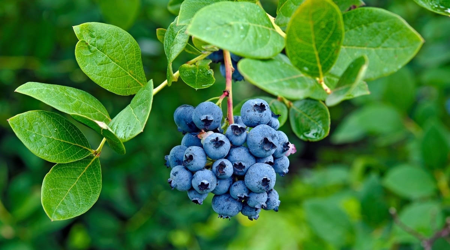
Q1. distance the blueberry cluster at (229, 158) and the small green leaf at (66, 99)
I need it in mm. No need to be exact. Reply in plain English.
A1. The vector from the blueberry cluster at (229, 158) to the small green leaf at (66, 99) has a length of 83mm.

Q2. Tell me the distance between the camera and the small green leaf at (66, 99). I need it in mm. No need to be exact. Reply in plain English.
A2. In camera coordinates, the small green leaf at (66, 99) has a depth of 289mm.

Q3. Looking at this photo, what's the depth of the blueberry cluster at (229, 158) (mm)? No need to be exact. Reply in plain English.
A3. The estimated depth of the blueberry cluster at (229, 158) from the camera is 292mm.

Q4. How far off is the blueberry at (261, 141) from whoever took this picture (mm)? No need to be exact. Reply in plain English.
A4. Along the camera's viewing axis, the blueberry at (261, 141) is 285mm out.

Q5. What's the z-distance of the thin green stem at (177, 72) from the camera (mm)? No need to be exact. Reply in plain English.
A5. The z-distance from the camera to the thin green stem at (177, 72) is 308mm.

